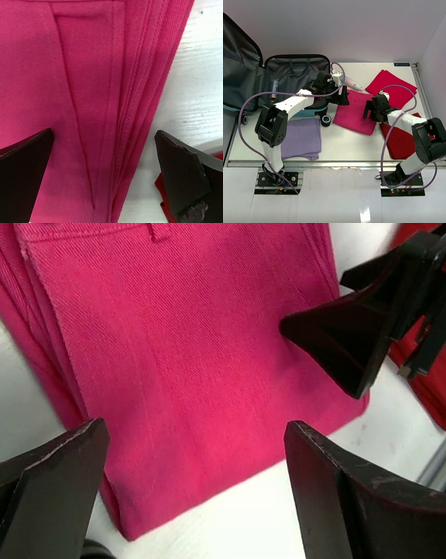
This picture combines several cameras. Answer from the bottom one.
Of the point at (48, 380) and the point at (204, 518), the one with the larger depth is the point at (204, 518).
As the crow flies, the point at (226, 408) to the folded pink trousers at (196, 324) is 6.0cm.
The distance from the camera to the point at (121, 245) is 20.6cm.
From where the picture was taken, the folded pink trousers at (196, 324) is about 24.0cm away.
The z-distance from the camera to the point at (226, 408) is 25.7cm.
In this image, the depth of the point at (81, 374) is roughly 19.3cm.
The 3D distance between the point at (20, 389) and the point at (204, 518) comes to 16.0cm.
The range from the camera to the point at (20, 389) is 21.1cm.
